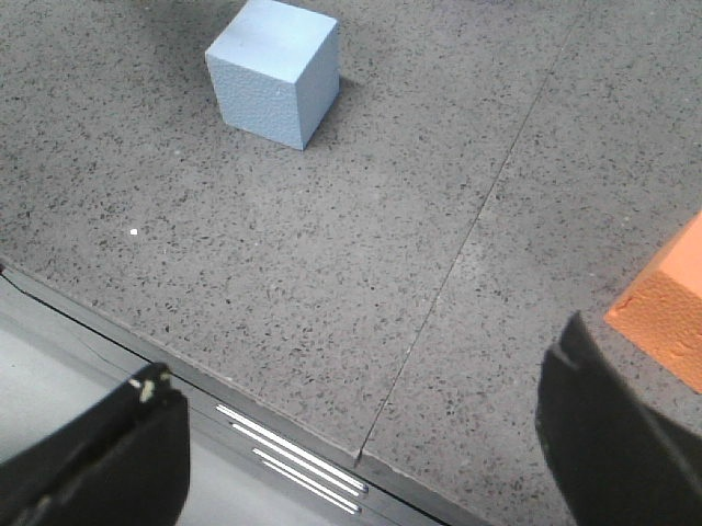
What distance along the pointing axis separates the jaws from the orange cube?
Estimated 14.0 centimeters.
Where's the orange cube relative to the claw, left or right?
I'd say right.
